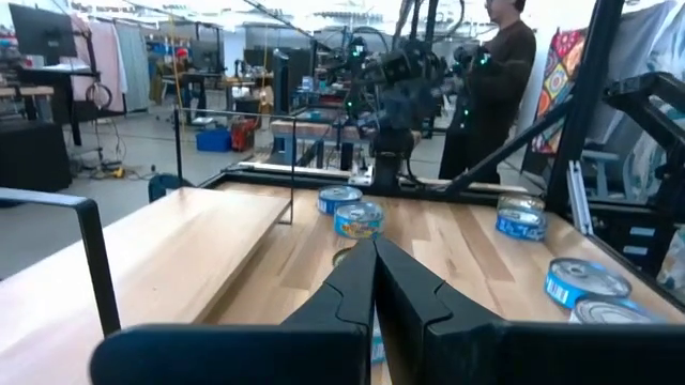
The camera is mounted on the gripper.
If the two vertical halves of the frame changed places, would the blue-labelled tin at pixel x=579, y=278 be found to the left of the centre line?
Yes.
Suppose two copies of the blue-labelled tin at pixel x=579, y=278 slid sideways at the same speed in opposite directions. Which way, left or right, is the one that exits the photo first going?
Right.
